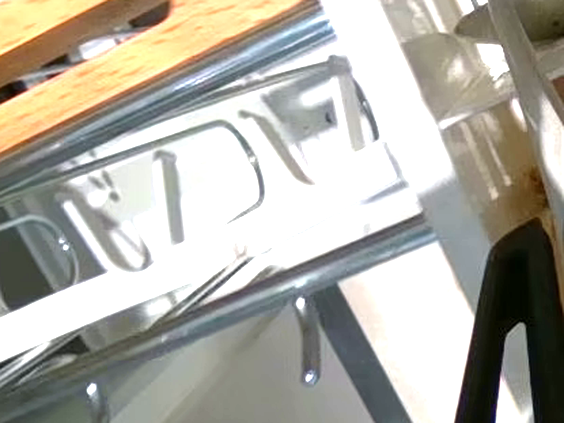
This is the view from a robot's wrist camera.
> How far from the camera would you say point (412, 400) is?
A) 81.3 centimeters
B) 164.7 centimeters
A
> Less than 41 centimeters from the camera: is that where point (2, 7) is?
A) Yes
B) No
A
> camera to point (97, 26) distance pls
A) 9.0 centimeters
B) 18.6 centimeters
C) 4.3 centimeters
B
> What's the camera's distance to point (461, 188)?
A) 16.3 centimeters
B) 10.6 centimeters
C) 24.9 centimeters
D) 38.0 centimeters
A
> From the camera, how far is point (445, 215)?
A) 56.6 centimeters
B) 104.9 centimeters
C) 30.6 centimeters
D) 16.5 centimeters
D
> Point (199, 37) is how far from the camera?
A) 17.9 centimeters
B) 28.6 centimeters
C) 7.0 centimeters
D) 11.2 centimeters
A
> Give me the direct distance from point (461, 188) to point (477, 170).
0.6 centimeters
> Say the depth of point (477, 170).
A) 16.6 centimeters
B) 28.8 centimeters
A
